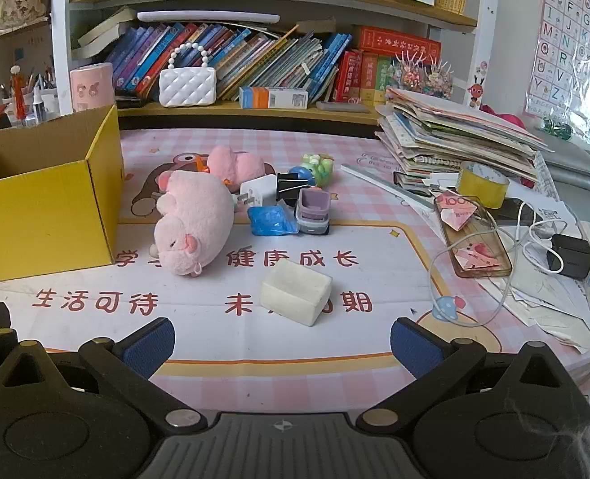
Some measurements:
**Question:** The yellow tape roll near x=482, y=185 — depth?
**Answer:** about 455 mm

**Question:** Which is further into the scene, the small purple-grey toy near x=313, y=212 or the pink plush pig near x=194, y=221?
**Answer:** the small purple-grey toy

**Question:** When you look at this picture and think about how far things are from the camera, which would you say is nearer, the white foam block near x=295, y=293 or the white charger near x=257, y=194?
**Answer:** the white foam block

**Question:** The green toy near x=320, y=167 or the surface at x=196, y=213: which one is nearer the camera?
**Answer:** the surface at x=196, y=213

